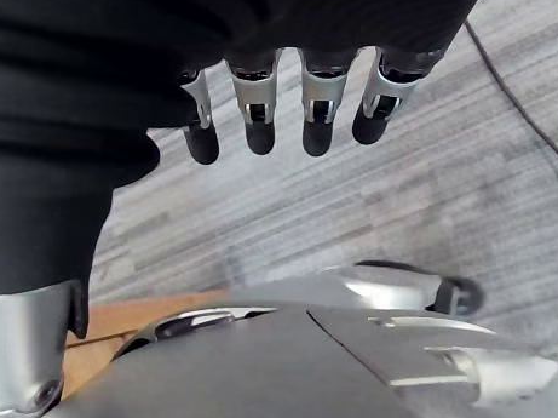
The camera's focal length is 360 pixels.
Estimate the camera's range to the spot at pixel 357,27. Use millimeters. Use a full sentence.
The distance from the camera to the spot at pixel 357,27 is 65 millimeters.

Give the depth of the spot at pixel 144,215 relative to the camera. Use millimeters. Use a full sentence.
In camera coordinates, the spot at pixel 144,215 has a depth of 746 millimeters.

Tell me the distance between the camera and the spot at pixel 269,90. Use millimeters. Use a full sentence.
The distance between the camera and the spot at pixel 269,90 comes out to 145 millimeters.

